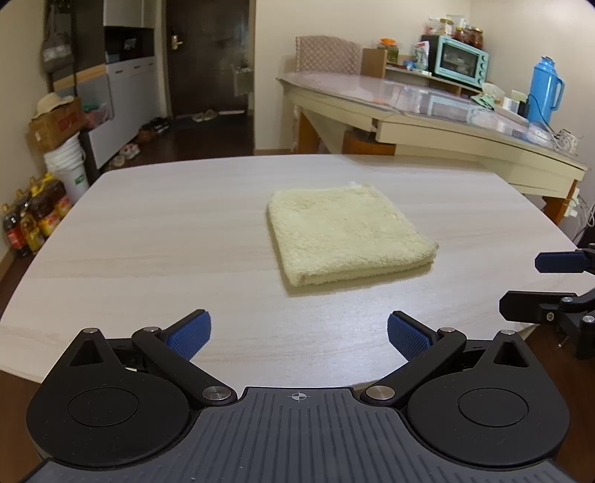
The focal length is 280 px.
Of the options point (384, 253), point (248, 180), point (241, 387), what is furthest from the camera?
point (248, 180)

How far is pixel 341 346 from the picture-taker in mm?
187

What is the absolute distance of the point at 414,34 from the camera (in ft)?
4.633

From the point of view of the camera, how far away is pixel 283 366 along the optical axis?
0.569ft

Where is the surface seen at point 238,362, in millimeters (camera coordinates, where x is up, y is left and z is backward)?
(-79, 40, -174)

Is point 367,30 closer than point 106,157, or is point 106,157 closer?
point 367,30

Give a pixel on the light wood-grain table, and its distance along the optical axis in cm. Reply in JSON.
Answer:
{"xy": [148, 241], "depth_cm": 26.7}

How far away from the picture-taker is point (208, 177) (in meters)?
0.384

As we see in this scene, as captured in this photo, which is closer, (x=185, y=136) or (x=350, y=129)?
(x=350, y=129)

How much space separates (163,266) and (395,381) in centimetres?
23.2

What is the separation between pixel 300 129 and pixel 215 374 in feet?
3.525

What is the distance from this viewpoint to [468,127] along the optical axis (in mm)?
448

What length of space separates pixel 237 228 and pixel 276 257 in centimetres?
6.3

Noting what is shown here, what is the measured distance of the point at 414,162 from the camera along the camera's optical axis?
47.3 centimetres

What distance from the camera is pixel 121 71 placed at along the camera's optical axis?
1.700 meters

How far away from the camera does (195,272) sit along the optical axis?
237 millimetres

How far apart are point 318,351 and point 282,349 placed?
25 mm

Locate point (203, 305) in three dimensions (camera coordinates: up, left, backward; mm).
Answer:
(-48, 76, -210)
